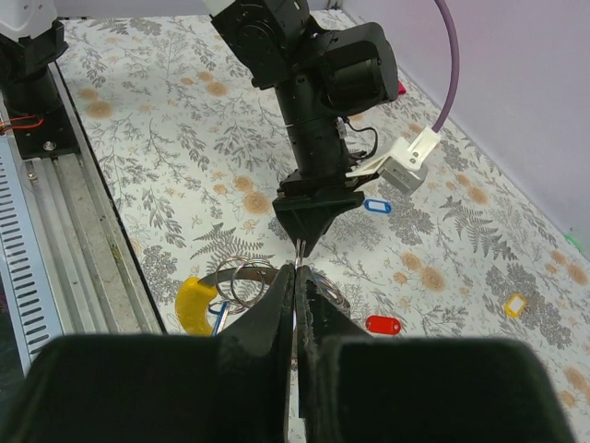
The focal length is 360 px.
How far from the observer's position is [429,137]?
0.361 meters

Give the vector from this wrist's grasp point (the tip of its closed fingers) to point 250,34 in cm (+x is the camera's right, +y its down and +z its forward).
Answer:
(-4.1, -18.3, 15.9)

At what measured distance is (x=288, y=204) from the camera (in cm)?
39.0

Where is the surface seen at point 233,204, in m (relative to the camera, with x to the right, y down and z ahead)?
(-0.094, -0.031, 0.527)

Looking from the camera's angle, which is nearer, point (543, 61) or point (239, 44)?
point (239, 44)

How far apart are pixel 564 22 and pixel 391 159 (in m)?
0.524

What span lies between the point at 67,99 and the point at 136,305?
14.35 inches

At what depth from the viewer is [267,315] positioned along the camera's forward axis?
91 millimetres

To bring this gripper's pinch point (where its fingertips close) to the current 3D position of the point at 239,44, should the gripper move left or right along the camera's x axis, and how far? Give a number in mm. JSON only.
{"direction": "left", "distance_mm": 52}

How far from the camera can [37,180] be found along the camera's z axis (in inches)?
18.40

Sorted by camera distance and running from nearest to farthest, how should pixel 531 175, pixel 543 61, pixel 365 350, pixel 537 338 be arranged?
pixel 365 350, pixel 537 338, pixel 543 61, pixel 531 175

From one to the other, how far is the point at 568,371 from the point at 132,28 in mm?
946

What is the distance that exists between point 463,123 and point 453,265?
395mm

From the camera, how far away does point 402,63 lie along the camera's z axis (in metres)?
0.893

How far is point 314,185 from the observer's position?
0.382m

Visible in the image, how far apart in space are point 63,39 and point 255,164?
30.1 cm

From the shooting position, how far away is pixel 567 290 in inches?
23.81

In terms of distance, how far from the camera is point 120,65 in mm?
627

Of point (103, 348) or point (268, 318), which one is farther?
point (268, 318)

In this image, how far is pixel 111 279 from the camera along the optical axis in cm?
42.3

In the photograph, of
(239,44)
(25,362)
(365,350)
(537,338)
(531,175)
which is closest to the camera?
(365,350)

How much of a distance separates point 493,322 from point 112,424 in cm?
59.8

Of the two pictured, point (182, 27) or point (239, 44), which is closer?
point (239, 44)

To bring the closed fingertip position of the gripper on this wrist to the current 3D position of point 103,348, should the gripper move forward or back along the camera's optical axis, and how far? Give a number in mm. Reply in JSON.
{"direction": "back", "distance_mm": 116}

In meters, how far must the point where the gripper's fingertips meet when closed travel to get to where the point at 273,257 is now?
0.349

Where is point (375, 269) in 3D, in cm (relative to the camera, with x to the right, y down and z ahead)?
(11.3, 6.3, 52.7)

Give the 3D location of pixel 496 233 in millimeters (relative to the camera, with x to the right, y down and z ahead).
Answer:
(352, 15, 637)
